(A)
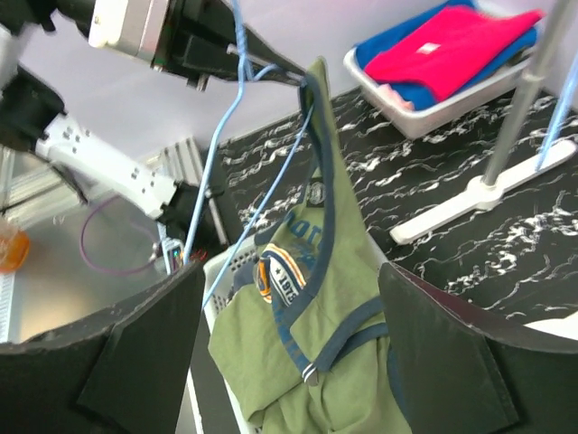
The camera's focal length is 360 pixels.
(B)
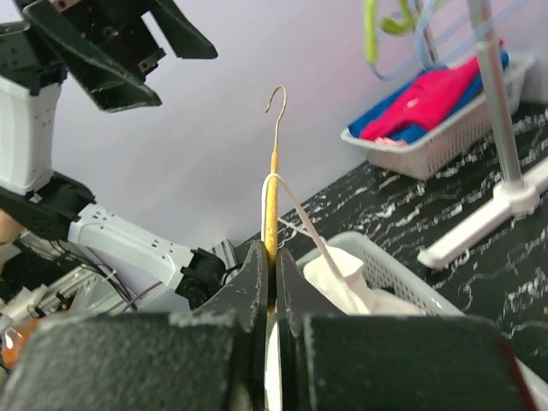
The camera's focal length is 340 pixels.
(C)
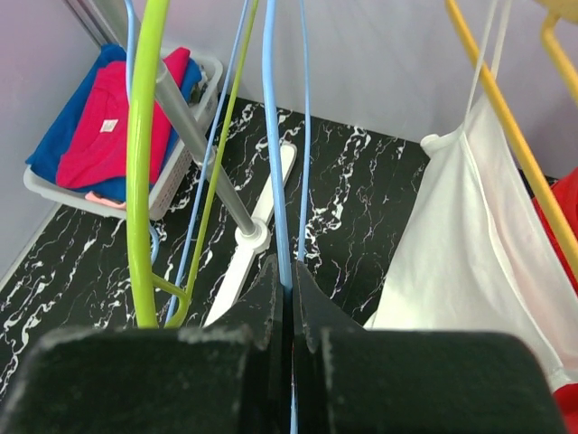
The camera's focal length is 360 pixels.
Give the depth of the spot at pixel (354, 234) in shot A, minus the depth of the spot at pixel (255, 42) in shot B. -345 mm.
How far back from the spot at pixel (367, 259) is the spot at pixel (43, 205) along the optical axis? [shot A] 442 mm.
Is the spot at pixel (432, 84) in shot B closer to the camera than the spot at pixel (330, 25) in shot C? No.
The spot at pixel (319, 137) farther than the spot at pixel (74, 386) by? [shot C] 653 mm.
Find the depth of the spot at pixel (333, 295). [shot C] 562 mm.
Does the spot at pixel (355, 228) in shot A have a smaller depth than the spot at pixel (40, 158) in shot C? Yes.
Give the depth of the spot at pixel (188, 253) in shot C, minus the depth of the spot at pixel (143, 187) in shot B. -197 mm.
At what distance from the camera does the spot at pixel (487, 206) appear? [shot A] 615 mm.
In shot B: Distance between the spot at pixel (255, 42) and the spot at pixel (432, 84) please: 415 mm.
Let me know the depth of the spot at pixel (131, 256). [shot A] 725 mm.
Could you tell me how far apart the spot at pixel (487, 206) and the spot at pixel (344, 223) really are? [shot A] 336 mm.
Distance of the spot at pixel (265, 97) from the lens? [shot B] 822 mm.
